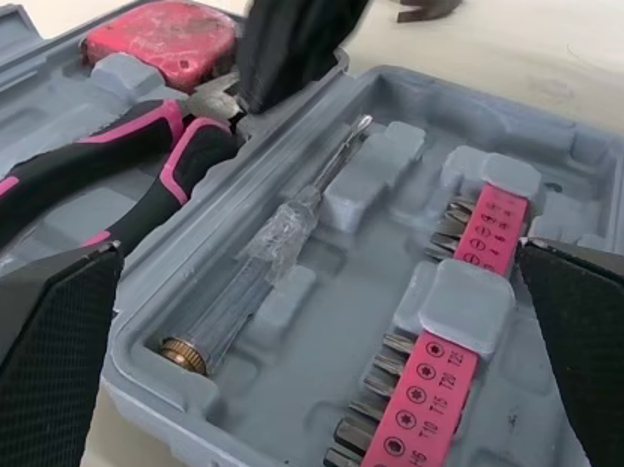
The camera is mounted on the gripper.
As far as I can tell, the red tape measure at (166,39) is 10.8 in from the camera.
The distance from the camera to the spot at (390,68) exceeds that to the spot at (363,460) by 5.2 in.
The estimated distance from the spot at (235,225) to the red tape measure at (166,39) is 5.3 in.
